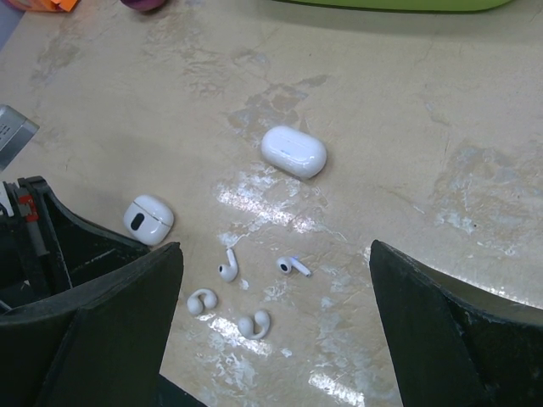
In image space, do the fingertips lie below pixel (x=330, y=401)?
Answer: no
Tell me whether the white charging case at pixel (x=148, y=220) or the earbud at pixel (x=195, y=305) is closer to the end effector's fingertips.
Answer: the earbud
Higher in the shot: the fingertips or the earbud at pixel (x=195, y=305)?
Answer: the fingertips
